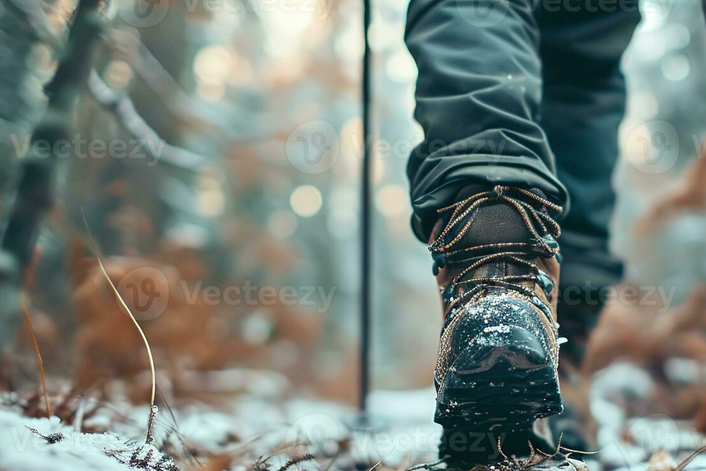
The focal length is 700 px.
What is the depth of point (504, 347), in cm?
53.7
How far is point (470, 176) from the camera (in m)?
0.594
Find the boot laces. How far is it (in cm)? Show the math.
Pixel: (497, 250)
Edge pixels: (436, 270), (561, 211)
Span in the image = sqrt((561 - 436)^2 + (270 - 211)^2) = 138 px
Physical span ≈ 12.0 cm
Distance from the camera = focal length * physical span / span in the image = 700 * 12.0 / 138 = 60.9 cm
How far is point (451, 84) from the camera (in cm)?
64.2
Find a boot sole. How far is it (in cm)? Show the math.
Pixel: (498, 387)
Edge pixels: (434, 411), (553, 367)
Span in the image = sqrt((553 - 434)^2 + (411 - 367)^2) = 127 px
Physical span ≈ 10.1 cm
Distance from the camera = focal length * physical span / span in the image = 700 * 10.1 / 127 = 55.7 cm
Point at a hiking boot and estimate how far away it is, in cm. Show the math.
Pixel: (495, 322)
Edge pixels: (488, 461), (500, 185)
Span in the image = sqrt((500 - 488)^2 + (461 - 185)^2) = 276 px
Physical span ≈ 23.5 cm
Distance from the camera = focal length * physical span / span in the image = 700 * 23.5 / 276 = 59.6 cm
